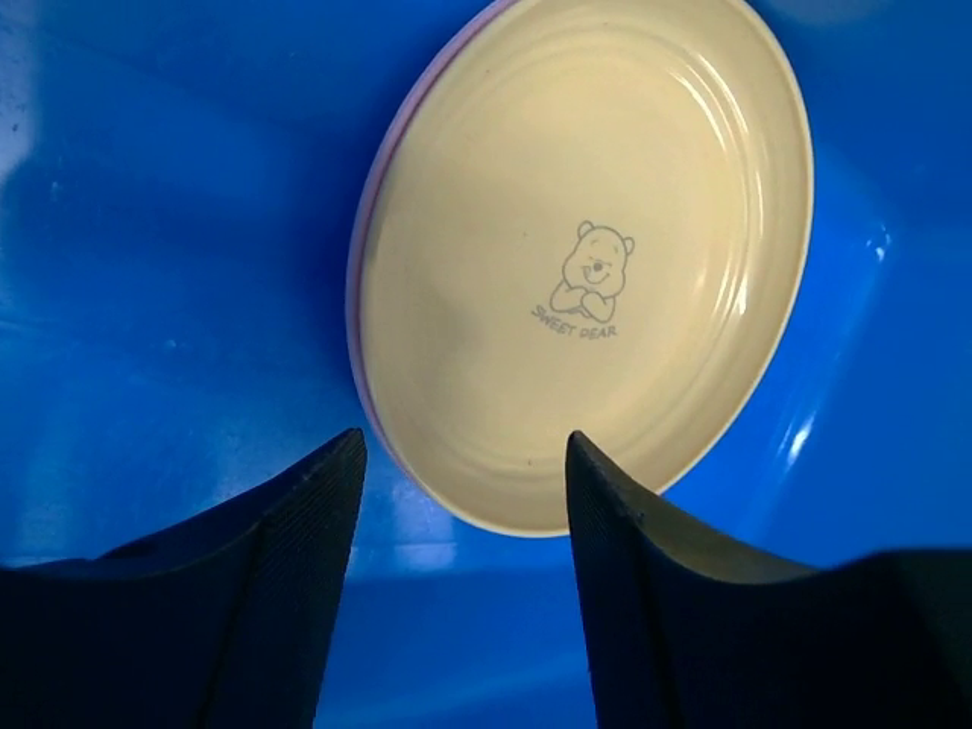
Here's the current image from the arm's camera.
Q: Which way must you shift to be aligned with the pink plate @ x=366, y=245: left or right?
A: left
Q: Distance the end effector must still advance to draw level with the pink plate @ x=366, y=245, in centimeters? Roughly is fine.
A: 5cm
